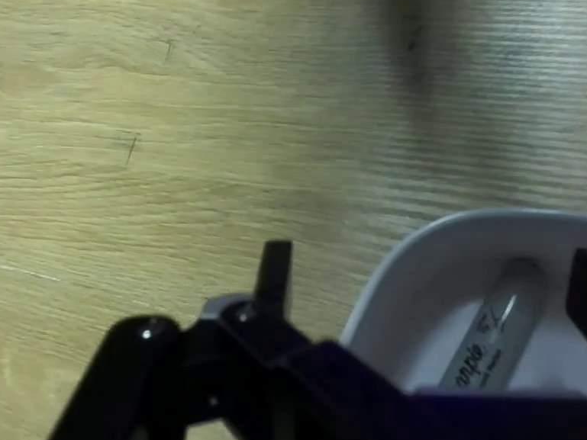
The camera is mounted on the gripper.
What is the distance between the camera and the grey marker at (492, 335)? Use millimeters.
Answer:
211
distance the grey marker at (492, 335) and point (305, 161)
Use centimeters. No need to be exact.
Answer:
12
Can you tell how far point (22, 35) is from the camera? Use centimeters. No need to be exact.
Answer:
37
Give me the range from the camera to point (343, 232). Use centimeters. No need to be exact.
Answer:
26
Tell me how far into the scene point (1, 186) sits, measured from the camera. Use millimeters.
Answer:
342
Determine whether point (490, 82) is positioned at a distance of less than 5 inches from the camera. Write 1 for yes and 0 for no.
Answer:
0
